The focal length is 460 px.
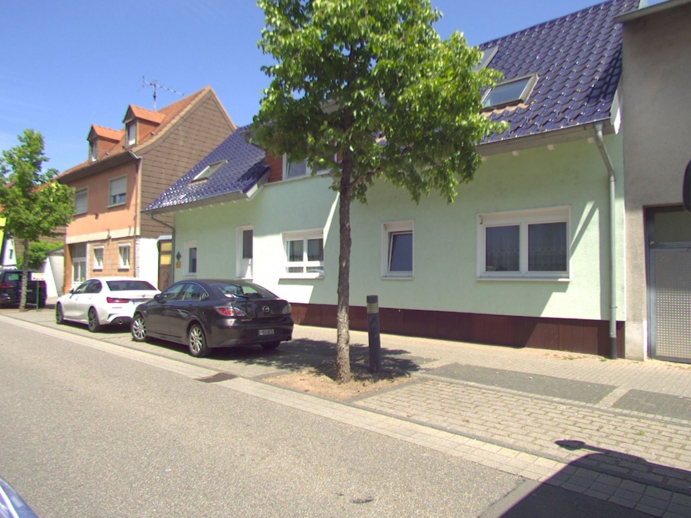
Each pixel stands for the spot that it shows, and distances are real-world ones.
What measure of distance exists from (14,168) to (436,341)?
19.2 metres

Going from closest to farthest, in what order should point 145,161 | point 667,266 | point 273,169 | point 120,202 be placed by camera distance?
1. point 667,266
2. point 273,169
3. point 145,161
4. point 120,202

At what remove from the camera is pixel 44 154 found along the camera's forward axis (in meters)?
20.2

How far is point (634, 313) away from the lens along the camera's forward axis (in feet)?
26.5

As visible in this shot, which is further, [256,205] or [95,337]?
[256,205]

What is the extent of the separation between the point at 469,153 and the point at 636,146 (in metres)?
4.11

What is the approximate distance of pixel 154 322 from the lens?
9935 mm

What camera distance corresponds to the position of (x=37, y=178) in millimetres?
20248

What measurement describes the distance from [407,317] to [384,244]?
6.41 feet

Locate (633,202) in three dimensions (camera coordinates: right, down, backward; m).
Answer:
(5.23, -1.00, -8.16)

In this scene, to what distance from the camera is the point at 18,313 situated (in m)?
19.7

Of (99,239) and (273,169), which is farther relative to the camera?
(99,239)

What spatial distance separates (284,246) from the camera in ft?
48.9

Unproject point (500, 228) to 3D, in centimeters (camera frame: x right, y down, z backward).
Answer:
(345, -66, -1016)

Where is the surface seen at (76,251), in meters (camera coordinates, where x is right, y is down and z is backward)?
(-15.59, -0.45, -27.83)

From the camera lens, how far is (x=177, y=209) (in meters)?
17.6

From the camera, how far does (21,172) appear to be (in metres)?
19.1

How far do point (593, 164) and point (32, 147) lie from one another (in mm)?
21165

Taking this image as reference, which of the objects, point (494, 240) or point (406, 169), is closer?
point (406, 169)

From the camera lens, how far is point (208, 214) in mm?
17774

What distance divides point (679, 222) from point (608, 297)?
5.72 ft

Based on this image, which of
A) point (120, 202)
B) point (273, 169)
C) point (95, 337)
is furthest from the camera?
point (120, 202)

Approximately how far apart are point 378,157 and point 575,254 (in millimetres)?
4720
